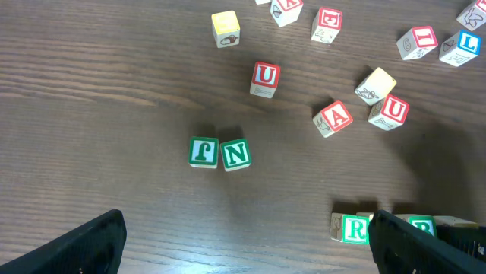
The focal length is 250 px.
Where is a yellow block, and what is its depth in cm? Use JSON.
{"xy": [225, 20], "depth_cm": 30.6}
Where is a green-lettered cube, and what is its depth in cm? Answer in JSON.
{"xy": [203, 151], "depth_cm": 26.7}
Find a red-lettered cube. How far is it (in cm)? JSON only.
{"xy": [332, 118], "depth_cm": 28.6}
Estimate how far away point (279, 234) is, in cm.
28.2
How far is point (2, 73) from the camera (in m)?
0.303
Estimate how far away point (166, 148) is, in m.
0.296
